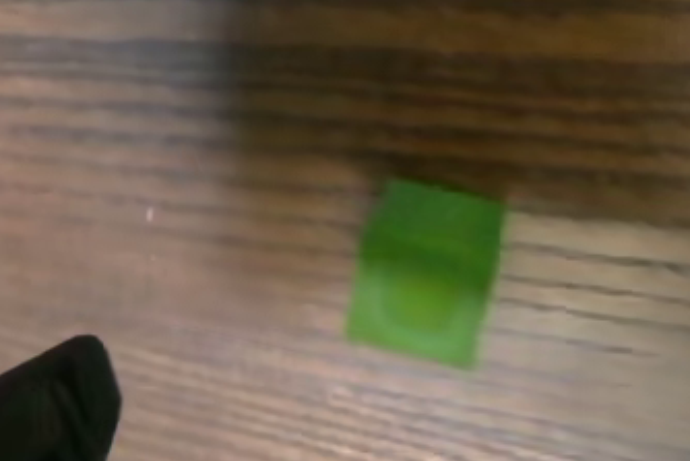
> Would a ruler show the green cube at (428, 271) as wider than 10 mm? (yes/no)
yes
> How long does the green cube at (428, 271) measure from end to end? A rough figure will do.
35 mm
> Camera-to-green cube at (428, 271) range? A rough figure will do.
123 mm
